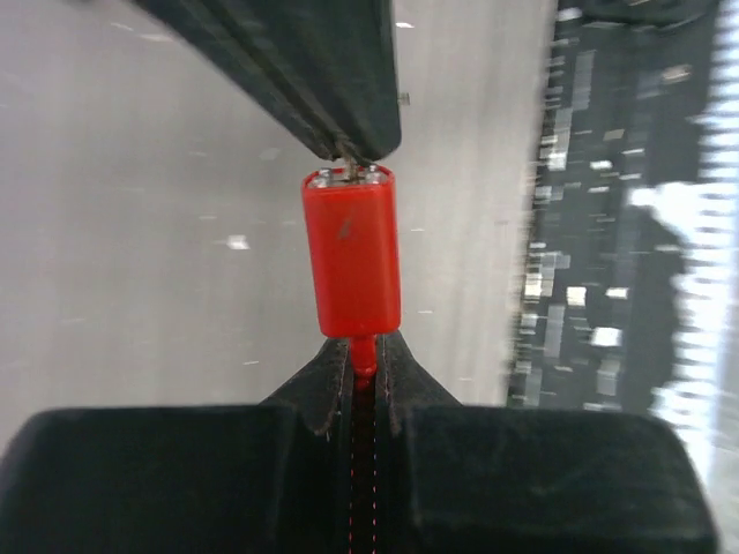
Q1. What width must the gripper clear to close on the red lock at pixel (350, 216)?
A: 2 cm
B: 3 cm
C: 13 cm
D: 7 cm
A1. A: 2 cm

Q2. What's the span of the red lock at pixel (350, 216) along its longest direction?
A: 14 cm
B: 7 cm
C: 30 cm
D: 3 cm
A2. D: 3 cm

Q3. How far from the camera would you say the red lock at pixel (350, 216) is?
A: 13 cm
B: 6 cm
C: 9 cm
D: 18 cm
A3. C: 9 cm

